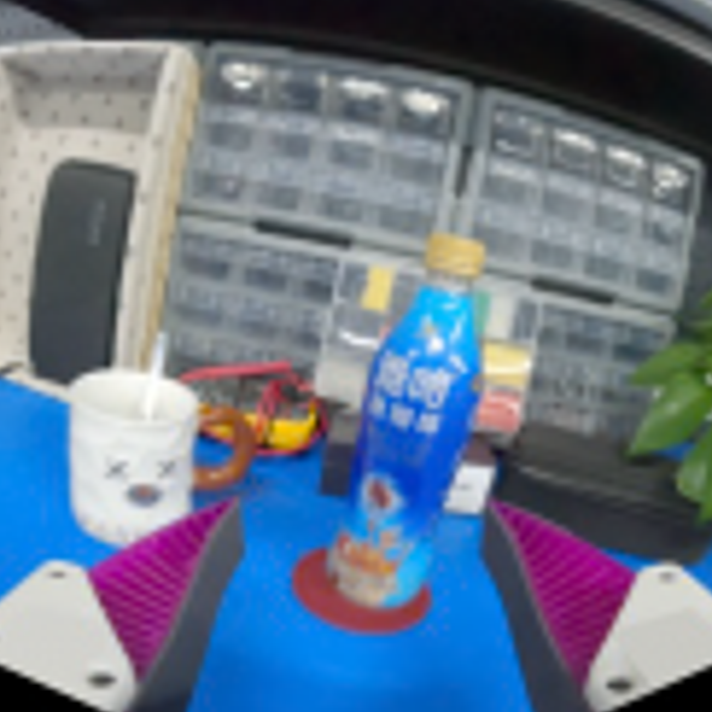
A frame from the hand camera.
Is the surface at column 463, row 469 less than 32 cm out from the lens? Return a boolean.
false
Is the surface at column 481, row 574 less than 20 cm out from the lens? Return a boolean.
false
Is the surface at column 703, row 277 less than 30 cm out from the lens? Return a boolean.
false
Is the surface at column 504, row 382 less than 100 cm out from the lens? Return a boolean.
true
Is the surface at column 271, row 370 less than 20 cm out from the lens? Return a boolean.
false
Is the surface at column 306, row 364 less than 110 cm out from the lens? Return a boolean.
true
